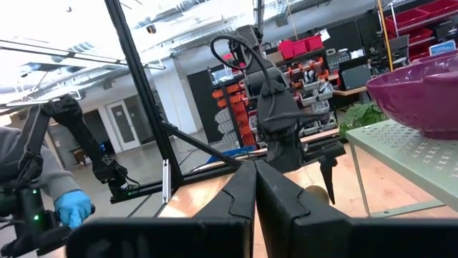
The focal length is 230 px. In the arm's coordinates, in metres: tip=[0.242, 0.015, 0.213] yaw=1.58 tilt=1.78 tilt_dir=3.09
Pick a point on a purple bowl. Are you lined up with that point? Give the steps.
Purple bowl: at (413, 92)
Going straight down, the gripper lands: below the picture
Error right in the picture ≈ 0.159 m
Error up in the picture ≈ 0.106 m
Picture right, in the arm's axes = (cos(yaw), sin(yaw)) = (cos(1.58), sin(1.58)) = (-0.009, 1.000)
Picture up, in the arm's axes = (-sin(yaw), cos(yaw)) = (-1.000, -0.009)
Move = error right × picture right + error up × picture up = 0.159 × (-0.009, 1.000) + 0.106 × (-1.000, -0.009) = (-0.107, 0.158) m
Goal = tip + move = (0.242, 0.015) + (-0.107, 0.158) = (0.135, 0.173) m
Distance to move = √((-0.107)² + 0.158²) = 0.191 m
Lined up (within 0.02 m)? 0.191 ≥ 0.02, so no
